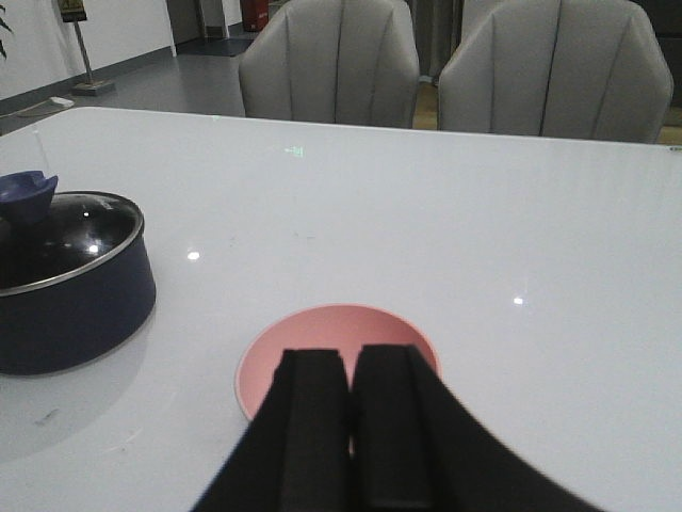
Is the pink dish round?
Yes, it's round.
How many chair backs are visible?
Two.
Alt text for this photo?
A black gripper reaches over a pink dish on a white table, with a dark lidded pot to the left and grey chairs behind.
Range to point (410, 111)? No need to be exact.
1.27 m
